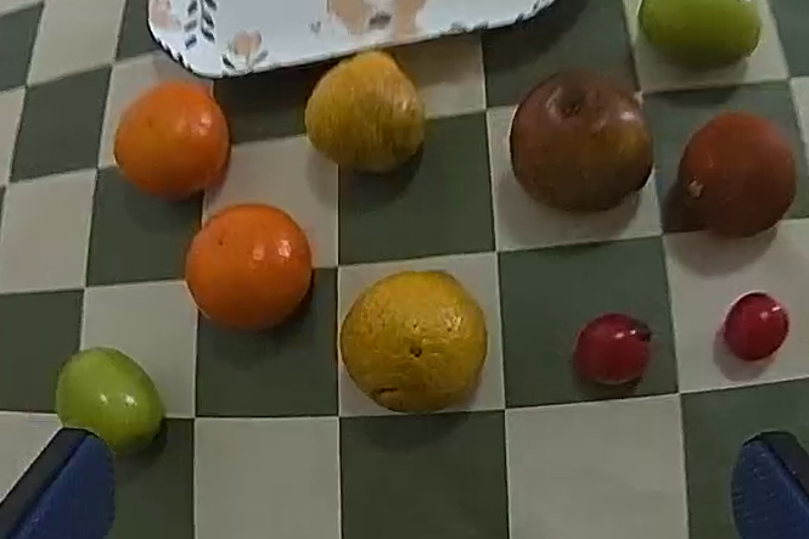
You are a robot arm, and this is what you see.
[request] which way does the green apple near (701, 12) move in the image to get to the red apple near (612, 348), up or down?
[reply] down
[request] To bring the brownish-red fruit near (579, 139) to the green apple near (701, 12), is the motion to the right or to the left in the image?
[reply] right
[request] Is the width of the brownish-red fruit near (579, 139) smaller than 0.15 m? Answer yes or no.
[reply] yes
